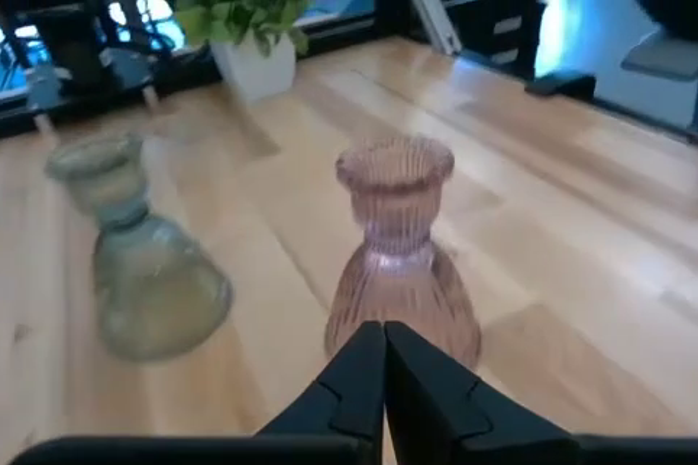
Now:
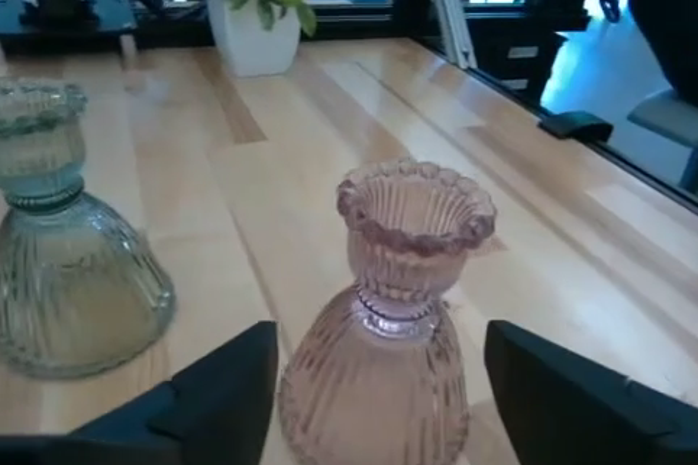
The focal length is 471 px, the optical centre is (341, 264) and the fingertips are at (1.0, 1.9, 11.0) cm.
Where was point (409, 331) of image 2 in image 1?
[415, 264]
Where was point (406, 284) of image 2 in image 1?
[400, 224]
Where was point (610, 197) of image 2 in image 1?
[597, 142]
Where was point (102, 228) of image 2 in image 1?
[167, 238]
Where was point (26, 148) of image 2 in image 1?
[110, 183]
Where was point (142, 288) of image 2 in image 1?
[205, 283]
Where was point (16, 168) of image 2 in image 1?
[105, 199]
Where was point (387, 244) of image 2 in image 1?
[376, 191]
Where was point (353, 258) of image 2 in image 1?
[356, 215]
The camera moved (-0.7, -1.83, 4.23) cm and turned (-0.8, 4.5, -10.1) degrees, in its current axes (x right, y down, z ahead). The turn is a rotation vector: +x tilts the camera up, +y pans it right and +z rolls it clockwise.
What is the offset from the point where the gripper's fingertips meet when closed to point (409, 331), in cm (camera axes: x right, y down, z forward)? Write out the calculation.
In image 1: (415, 264)
Lens distortion: small
Without the rotation = (415, 264) rotated by (0.8, -4.5, 10.1) degrees = (377, 267)
Disparity in y = 267 - 331 = -64 px
Pixels from centre = 267 - 264 = 3 px
Depth = (focal length · move down - pixels from centre · move ahead) / disparity = (471 · (-1.83) - 3 · 4.23) / (-64) = (-861.93 - 12.69) / (-64) = -874.62 / (-64) = 13.7 cm
Right of the camera = (x - centre x) · depth / focal length = (409 - 341) · 13.7 / 471 = 2.0 cm
Down from the camera = (y - centre y) · depth / focal length = (331 - 264) · 13.7 / 471 = 1.9 cm
From the fingertips = (right, down, depth) - fingertips = (2.0, 1.9, 13.7) - (1.0, 1.9, 11.0) = (1.0, 0.0, 2.7) cm
Between the fingers? no
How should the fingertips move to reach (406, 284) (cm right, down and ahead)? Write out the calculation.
In image 1: (400, 224)
Lens distortion: small
Without the rotation = (400, 224) rotated by (0.8, -4.5, 10.1) degrees = (370, 225)
Disparity in y = 225 - 284 = -59 px
Pixels from centre = 225 - 264 = -39 px
Depth = (focal length · move down - pixels from centre · move ahead) / disparity = (471 · (-1.83) - (-39) · 4.23) / (-59) = (-861.93 - (-164.97)) / (-59) = -696.96 / (-59) = 11.8 cm
Right of the camera = (x - centre x) · depth / focal length = (406 - 341) · 11.8 / 471 = 1.6 cm
Down from the camera = (y - centre y) · depth / focal length = (284 - 264) · 11.8 / 471 = 0.5 cm
From the fingertips = (right, down, depth) - fingertips = (1.6, 0.5, 11.8) - (1.0, 1.9, 11.0) = (0.6, -1.4, 0.8) cm
Between the fingers? maybe
